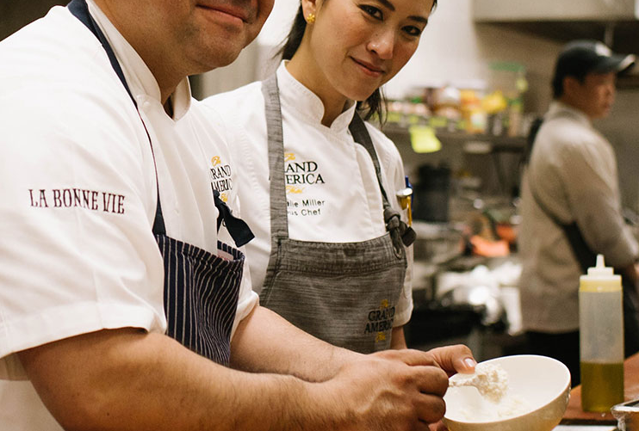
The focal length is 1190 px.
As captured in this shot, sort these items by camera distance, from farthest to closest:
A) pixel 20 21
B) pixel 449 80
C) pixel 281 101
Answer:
pixel 449 80 → pixel 20 21 → pixel 281 101

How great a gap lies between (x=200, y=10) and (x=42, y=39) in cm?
21

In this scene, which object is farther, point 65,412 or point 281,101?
point 281,101

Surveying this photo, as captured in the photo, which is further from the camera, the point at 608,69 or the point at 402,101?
the point at 402,101

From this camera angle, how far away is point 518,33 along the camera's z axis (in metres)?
7.43

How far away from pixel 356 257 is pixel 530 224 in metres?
2.44

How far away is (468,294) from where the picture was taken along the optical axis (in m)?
5.29

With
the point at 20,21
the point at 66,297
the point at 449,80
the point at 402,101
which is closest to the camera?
the point at 66,297

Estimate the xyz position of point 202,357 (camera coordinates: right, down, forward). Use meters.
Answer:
(-0.13, 0.16, 1.35)

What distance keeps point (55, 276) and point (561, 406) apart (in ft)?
2.57

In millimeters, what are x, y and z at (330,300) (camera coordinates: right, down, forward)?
(21, 153, 2152)

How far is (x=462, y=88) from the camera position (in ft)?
20.0

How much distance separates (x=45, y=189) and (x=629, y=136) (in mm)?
6779

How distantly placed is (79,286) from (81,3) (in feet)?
1.64

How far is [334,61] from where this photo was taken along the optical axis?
2206mm

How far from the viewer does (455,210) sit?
6221mm

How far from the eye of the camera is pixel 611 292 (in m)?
2.12

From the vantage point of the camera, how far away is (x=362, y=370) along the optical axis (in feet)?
4.93

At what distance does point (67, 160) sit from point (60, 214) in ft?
0.20

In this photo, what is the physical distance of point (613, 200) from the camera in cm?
438

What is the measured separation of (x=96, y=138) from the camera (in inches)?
52.5

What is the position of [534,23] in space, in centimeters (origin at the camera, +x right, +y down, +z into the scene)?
(128, -114, 694)

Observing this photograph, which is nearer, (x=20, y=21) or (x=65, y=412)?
(x=65, y=412)
